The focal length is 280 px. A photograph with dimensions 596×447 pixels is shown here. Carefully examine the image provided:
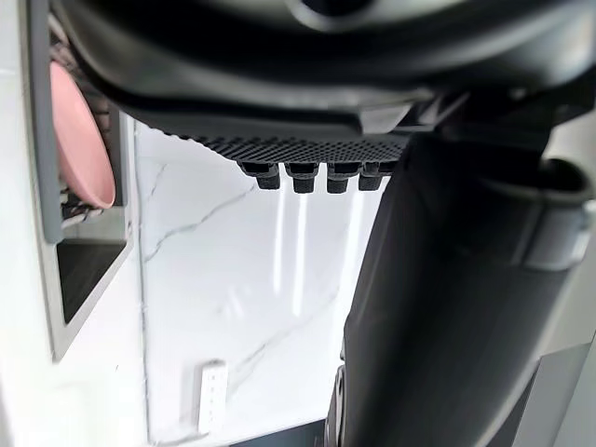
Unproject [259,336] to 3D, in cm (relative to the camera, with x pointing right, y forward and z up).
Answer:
(-16.6, 87.3, -31.2)

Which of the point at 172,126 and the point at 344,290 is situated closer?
the point at 172,126

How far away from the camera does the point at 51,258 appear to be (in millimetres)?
238

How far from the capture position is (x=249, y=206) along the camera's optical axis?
2.508ft

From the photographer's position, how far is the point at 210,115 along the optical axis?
56 mm

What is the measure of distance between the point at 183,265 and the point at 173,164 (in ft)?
0.845

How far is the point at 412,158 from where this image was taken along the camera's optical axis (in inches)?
2.07

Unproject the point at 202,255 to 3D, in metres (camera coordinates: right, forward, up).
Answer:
(-0.293, 0.740, -0.048)

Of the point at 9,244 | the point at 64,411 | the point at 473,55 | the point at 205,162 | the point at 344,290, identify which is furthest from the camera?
the point at 344,290

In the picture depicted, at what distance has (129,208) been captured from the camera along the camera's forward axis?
564 mm

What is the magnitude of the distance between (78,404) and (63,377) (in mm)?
61

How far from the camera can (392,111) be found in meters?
0.052

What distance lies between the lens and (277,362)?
926mm

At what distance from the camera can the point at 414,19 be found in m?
0.040

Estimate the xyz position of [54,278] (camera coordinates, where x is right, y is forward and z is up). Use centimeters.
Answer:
(-22.7, 24.2, -3.6)

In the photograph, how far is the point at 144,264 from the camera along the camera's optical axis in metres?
0.685

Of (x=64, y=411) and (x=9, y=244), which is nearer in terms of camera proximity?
(x=9, y=244)

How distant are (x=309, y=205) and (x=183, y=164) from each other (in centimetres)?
35.5

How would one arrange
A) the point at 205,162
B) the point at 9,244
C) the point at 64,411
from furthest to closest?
1. the point at 205,162
2. the point at 64,411
3. the point at 9,244

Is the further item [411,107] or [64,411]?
[64,411]

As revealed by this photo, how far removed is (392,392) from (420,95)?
0.185ft

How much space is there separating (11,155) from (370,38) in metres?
0.255

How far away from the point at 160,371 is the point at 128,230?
17.38 inches
